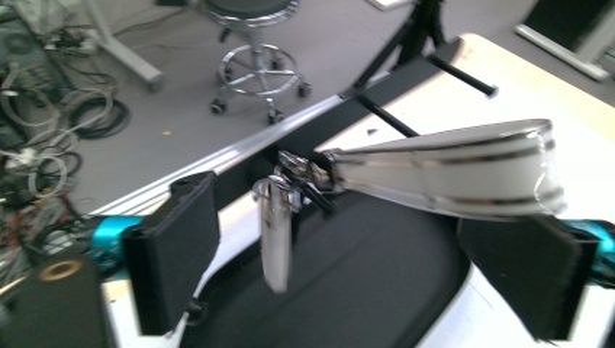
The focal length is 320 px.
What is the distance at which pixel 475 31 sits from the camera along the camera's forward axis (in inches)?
73.36

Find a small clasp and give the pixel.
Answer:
[299, 174]

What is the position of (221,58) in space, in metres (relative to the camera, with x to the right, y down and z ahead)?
(-0.421, -0.566, 1.550)

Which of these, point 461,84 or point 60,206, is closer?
point 461,84

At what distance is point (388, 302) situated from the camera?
290 millimetres

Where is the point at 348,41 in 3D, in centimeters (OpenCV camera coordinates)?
(23.0, -71.1, 169.0)

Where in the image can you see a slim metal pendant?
(273, 235)

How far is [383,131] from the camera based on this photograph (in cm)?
42.3

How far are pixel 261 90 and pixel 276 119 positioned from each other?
0.553ft

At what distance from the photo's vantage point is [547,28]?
172.9 cm

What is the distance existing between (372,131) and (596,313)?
0.299 meters

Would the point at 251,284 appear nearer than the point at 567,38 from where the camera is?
Yes

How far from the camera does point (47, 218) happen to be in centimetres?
99.4

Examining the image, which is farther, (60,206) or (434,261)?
(60,206)

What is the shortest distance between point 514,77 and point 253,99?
105.0cm

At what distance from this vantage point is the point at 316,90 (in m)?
1.435

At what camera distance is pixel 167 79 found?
144.0cm

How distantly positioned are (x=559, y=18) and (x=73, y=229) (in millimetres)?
2413

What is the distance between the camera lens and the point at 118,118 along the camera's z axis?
1268 millimetres
